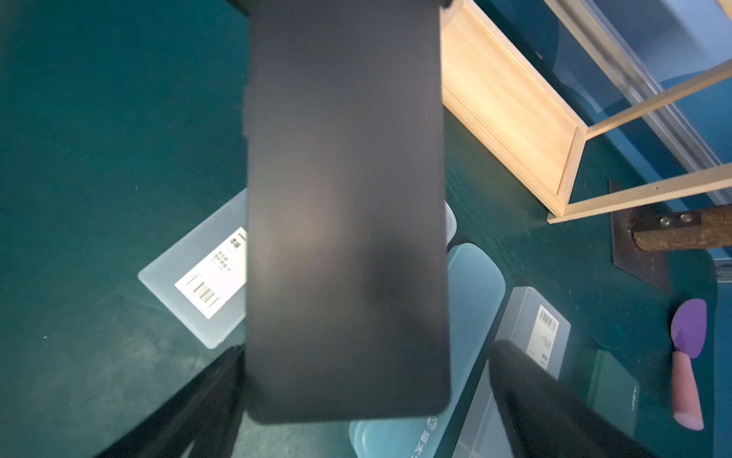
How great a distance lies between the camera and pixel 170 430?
6.1cm

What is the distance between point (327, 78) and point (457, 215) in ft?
0.88

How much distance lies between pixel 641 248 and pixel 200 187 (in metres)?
0.66

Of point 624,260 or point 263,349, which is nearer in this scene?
point 263,349

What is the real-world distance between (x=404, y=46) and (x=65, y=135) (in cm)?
27.2

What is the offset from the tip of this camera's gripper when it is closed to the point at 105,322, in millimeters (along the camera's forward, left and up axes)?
(88, 187, -20)

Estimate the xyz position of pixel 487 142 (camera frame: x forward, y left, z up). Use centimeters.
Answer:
(33.3, -15.8, 9.0)

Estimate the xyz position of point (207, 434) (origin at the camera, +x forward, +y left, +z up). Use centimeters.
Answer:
(7.8, 4.8, -6.2)

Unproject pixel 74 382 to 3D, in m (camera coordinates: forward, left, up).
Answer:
(0.171, 0.194, -0.103)

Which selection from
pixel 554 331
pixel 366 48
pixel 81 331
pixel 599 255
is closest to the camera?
pixel 366 48

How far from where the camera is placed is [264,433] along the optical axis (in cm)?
20.0

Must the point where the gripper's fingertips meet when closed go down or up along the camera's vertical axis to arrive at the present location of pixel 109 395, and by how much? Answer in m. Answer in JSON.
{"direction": "down", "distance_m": 0.064}

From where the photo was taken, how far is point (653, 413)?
0.36 m

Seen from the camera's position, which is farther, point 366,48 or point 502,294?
point 502,294

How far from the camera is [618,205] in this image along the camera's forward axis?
295mm

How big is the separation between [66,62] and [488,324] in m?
0.45

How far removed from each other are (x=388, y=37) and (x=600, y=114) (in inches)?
22.81

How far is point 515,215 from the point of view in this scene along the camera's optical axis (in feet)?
1.17

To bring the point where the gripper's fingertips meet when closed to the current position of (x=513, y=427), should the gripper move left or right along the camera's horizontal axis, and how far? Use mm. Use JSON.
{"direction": "right", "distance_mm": 47}

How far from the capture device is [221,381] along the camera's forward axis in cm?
7.7

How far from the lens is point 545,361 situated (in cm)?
28.6

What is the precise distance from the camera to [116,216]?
0.655ft

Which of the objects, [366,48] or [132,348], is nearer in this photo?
[366,48]

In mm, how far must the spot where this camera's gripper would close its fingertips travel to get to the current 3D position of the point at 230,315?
145

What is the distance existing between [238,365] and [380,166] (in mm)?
79

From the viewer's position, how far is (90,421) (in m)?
0.17

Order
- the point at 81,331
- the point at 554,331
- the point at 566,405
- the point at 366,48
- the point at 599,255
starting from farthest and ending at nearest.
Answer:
1. the point at 599,255
2. the point at 554,331
3. the point at 81,331
4. the point at 366,48
5. the point at 566,405
